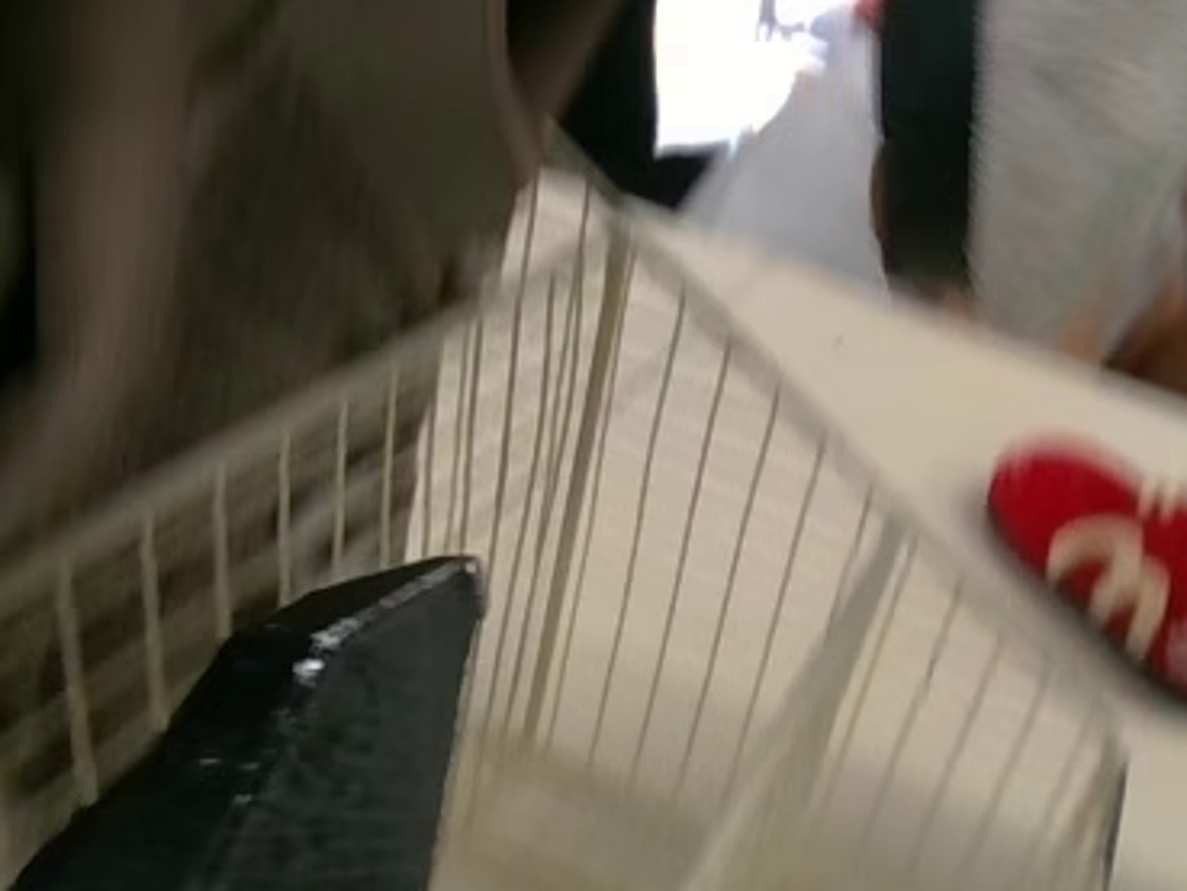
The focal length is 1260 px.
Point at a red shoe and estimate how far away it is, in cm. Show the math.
Location: (1159, 567)
Opposite edges: (1098, 624), (1183, 495)
Size in the image = √((1183 - 1098)² + (624 - 495)²) = 154 px
Physical size ≈ 6.4 cm
Depth = focal length × physical size / size in the image = 1260 × 6.4 / 154 = 52.4 cm
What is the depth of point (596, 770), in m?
0.379
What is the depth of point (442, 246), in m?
0.178
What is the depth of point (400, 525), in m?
0.220
